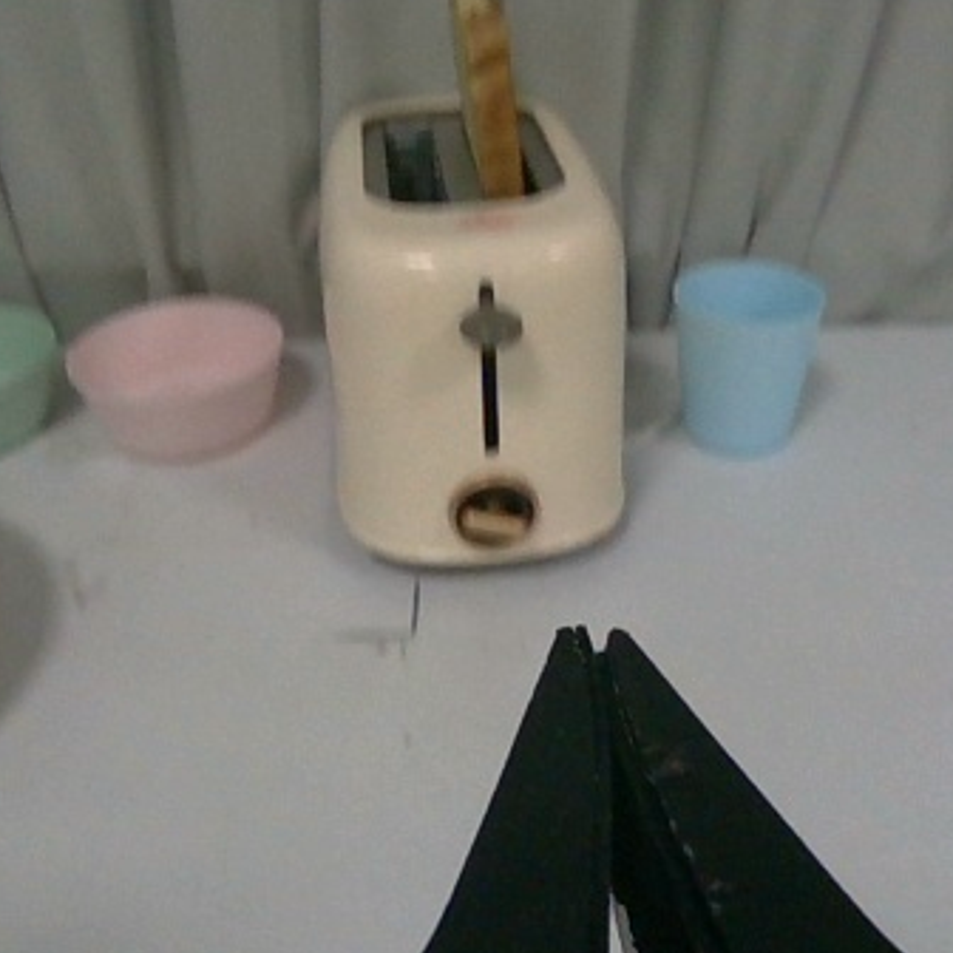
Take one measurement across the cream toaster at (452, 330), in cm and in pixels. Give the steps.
Physical size ≈ 12.6 cm
Edge pixels: (328, 338), (625, 321)
Size in the image = sqrt((625 - 328)^2 + (338 - 321)^2) = 297 px
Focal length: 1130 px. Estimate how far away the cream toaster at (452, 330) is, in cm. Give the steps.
Distance from the camera = focal length * physical size / size in the image = 1130 * 12.6 / 297 = 47.9 cm
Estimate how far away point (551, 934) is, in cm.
6.5
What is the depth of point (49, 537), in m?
0.554
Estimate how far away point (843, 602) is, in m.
0.495
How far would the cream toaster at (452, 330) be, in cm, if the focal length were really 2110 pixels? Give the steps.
Distance from the camera = focal length * physical size / size in the image = 2110 * 12.6 / 297 = 89.5 cm
